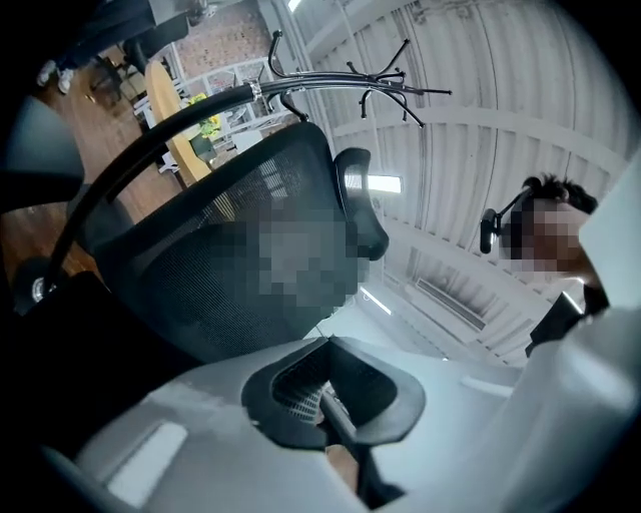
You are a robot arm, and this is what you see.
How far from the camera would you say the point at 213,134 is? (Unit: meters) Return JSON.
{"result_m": 0.411}
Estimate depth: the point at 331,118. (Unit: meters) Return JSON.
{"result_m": 1.850}
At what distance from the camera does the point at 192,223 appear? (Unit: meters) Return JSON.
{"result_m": 0.177}
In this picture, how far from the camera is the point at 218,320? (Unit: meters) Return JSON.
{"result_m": 0.239}
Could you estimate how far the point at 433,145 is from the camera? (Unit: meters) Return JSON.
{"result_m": 1.186}
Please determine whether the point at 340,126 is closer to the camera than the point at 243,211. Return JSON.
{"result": false}
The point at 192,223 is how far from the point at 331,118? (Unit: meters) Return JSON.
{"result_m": 2.736}
